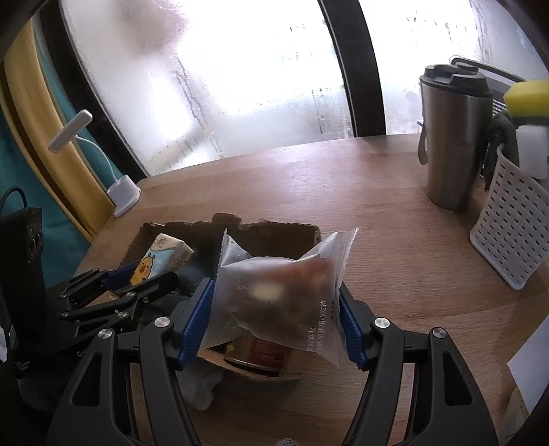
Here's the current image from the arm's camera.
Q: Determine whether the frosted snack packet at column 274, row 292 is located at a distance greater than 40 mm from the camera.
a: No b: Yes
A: b
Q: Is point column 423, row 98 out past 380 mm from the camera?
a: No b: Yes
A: a
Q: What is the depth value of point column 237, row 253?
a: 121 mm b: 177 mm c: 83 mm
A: a
